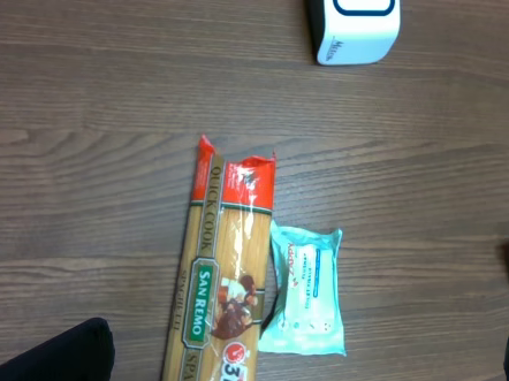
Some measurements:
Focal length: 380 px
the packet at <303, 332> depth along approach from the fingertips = 19.9cm
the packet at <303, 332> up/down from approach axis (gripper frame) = down 19.2cm
